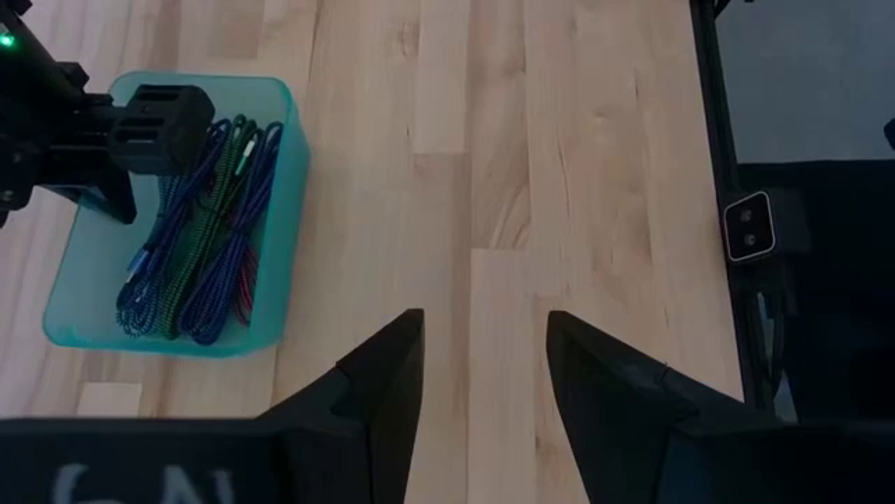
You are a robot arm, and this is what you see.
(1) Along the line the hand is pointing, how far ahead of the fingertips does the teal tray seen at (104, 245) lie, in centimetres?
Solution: 21.2 cm
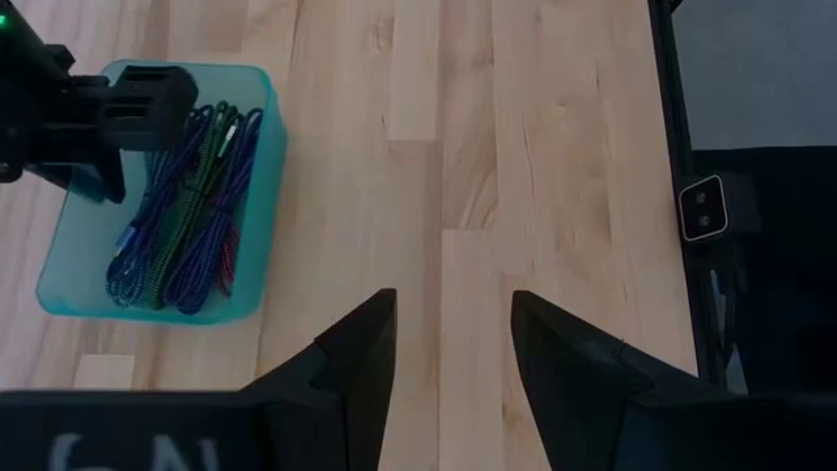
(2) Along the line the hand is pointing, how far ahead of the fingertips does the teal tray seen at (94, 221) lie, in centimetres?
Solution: 22.3 cm
